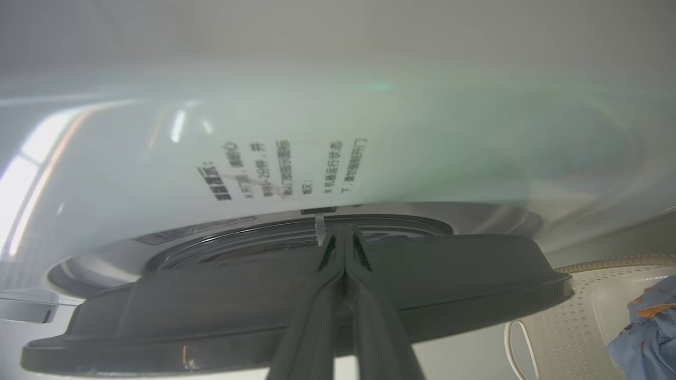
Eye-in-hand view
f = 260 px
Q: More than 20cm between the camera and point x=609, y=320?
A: Yes.
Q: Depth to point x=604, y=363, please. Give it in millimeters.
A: Looks like 325mm.
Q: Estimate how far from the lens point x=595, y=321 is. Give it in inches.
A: Roughly 13.5in.
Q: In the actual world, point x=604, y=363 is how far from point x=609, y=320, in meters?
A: Roughly 0.058m.
